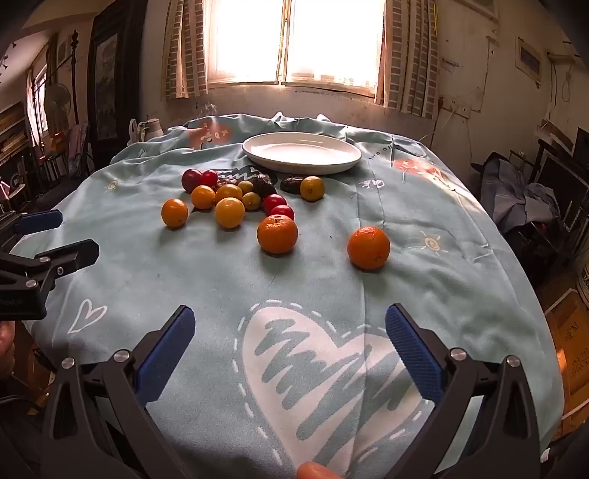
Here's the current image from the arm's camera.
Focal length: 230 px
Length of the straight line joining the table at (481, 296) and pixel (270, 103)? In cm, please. 134.6
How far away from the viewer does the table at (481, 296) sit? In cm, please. 18.3
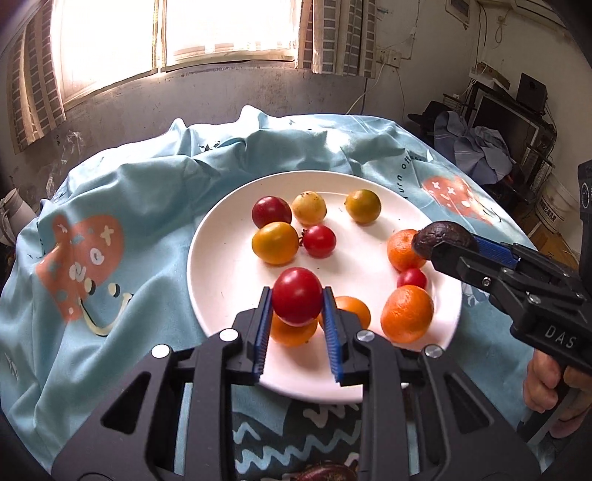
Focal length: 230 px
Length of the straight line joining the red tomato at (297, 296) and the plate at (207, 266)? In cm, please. 10.6
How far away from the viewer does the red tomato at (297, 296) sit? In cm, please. 11.0
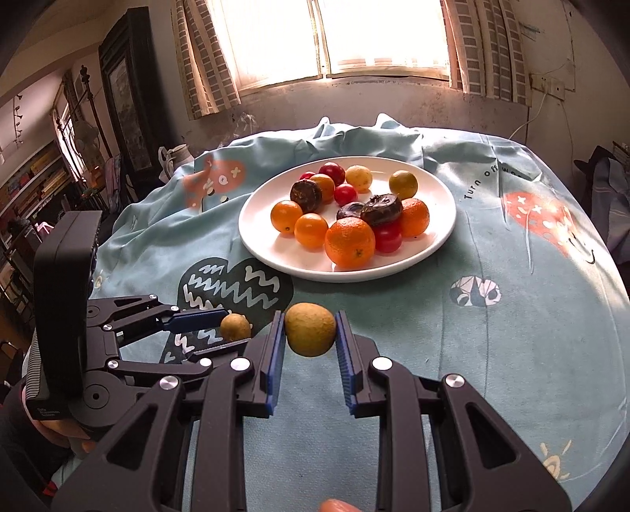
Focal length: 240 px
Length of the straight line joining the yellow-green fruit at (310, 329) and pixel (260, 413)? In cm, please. 5.0
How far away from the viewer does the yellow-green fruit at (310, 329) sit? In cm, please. 10.8
